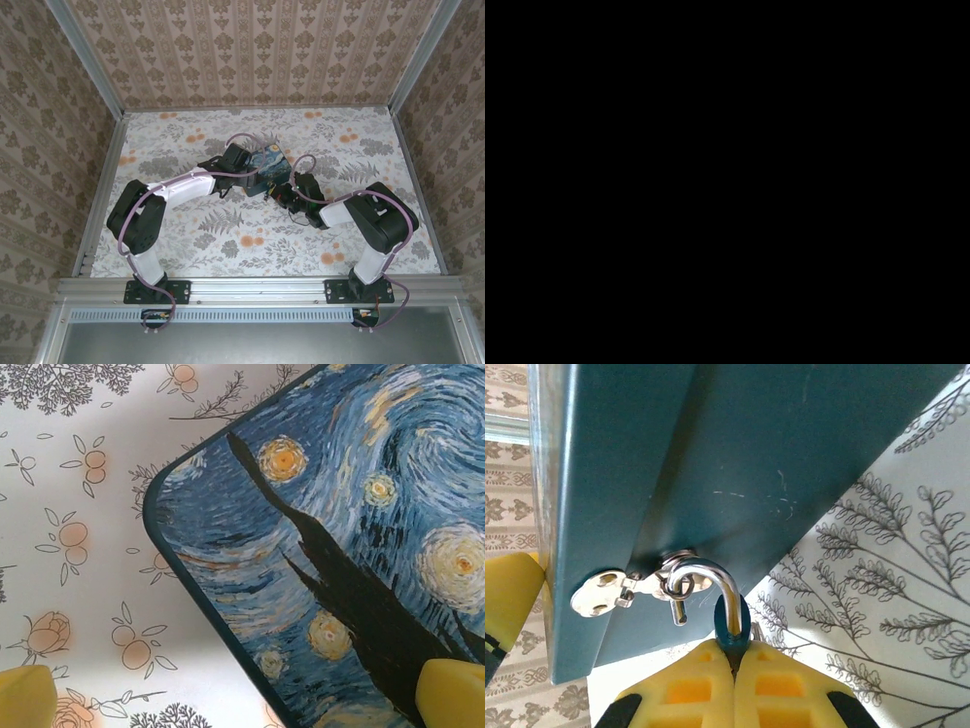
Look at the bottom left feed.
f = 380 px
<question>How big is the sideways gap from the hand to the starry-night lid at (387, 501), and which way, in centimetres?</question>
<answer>Right by 4cm</answer>
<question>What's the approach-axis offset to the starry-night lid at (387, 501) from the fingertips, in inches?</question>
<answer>1in</answer>
